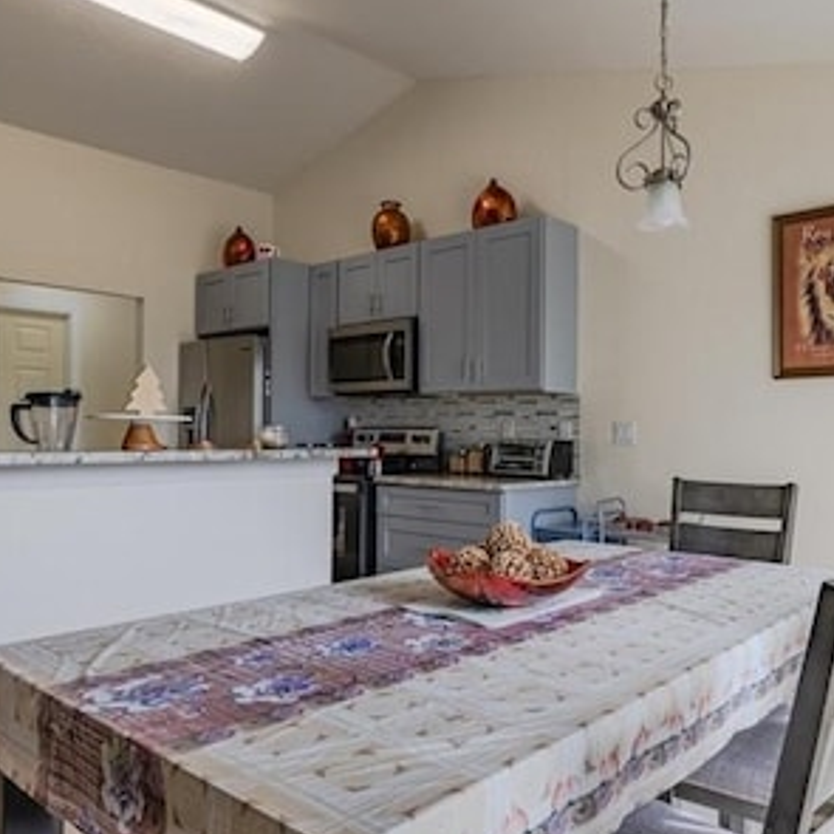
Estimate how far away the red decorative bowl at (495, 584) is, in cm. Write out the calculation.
Edges: (426, 565), (584, 575)
Actual size ≈ 31.2 cm
Apparent size = √((584 − 426)² + (575 − 565)²) = 158 px
Focal length ≈ 820 px
Depth = focal length × actual size / apparent size = 820 × 31.2 / 158 = 161.9 cm
